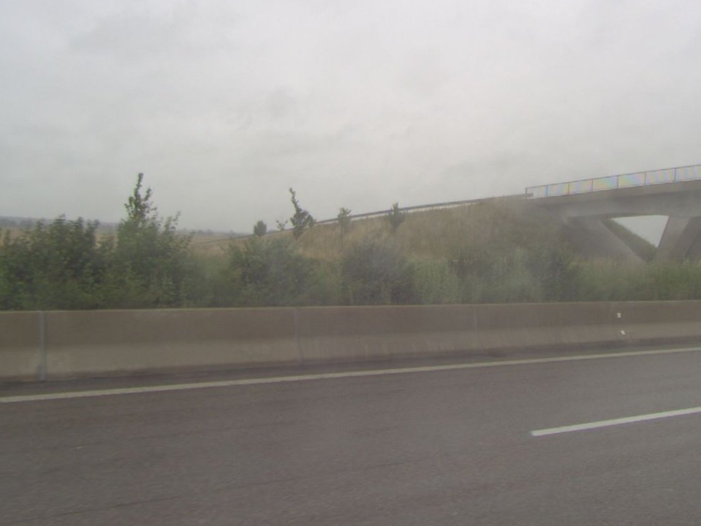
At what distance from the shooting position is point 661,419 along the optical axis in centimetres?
617

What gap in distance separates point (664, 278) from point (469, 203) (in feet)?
156

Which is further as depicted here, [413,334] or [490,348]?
[490,348]

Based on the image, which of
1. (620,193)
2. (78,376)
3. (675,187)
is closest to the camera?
(78,376)

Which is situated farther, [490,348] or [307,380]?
[490,348]

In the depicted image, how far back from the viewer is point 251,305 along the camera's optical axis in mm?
10169

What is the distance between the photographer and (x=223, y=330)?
989 cm

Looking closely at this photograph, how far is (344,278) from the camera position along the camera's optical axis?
11591mm

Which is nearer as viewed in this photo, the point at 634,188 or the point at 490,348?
the point at 490,348

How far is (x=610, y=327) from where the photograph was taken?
13.7m

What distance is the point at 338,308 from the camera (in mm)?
10816

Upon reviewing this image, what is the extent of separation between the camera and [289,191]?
1595 inches

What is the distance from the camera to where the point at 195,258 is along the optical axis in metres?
10.2

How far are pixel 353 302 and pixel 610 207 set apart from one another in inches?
1900

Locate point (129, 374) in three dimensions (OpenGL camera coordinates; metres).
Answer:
(-2.93, -1.42, -9.10)

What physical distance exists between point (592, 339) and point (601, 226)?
1975 inches

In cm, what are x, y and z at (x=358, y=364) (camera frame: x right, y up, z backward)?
(12, -151, -1057)

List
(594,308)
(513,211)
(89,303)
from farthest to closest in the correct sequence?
(513,211), (594,308), (89,303)

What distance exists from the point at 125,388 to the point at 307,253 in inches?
148

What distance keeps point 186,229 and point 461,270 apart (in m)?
5.25

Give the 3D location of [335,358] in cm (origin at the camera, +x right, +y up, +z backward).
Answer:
(-23, -144, -1065)

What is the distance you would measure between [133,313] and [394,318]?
425 cm

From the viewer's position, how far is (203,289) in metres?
10.1
